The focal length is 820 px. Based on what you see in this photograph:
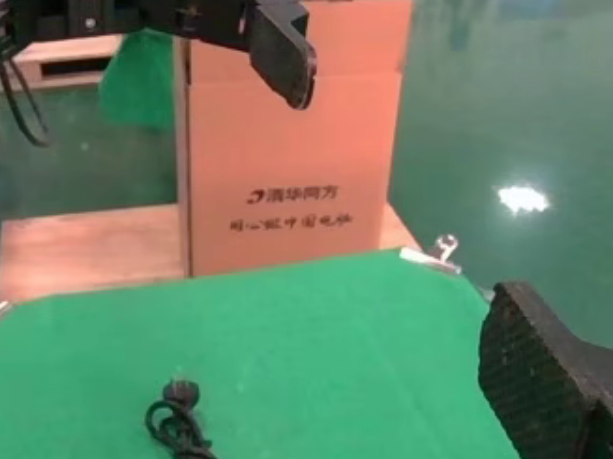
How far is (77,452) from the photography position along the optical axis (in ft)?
2.320

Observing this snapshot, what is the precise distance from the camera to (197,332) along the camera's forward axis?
0.869 meters

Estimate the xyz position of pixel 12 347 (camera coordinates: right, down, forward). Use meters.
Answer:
(-0.312, 0.125, 0.828)

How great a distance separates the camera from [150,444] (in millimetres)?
723

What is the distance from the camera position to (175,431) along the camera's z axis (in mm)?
733

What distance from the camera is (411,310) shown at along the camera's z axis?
920 mm

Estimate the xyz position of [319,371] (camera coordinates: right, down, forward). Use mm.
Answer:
(11, 142, 822)

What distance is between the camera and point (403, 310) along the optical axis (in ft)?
3.016

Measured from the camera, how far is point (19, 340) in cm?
84.1

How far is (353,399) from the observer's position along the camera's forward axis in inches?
31.05

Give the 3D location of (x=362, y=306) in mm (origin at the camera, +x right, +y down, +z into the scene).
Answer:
(59, 86, 925)

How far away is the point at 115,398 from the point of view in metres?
0.772
